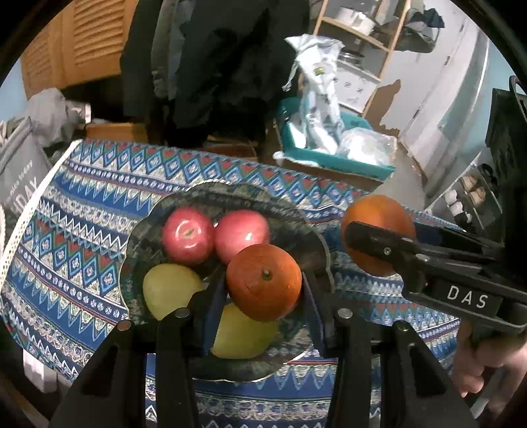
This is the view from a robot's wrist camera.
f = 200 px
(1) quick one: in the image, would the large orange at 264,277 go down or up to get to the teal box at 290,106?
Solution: Up
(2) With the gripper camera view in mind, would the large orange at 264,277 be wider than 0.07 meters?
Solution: No
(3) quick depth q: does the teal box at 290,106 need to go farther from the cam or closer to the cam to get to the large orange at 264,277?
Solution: Closer
